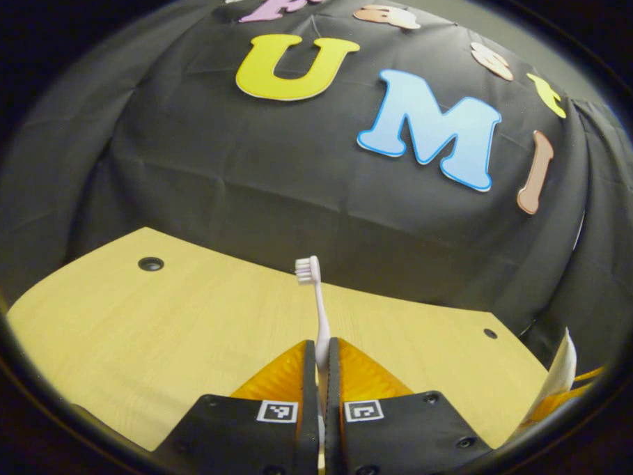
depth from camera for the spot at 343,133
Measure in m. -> 0.467
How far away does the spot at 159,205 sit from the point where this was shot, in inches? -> 20.5
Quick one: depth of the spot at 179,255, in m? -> 0.456
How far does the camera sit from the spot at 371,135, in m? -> 0.467
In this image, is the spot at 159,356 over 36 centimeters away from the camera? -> No.
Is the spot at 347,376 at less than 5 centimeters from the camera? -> No.
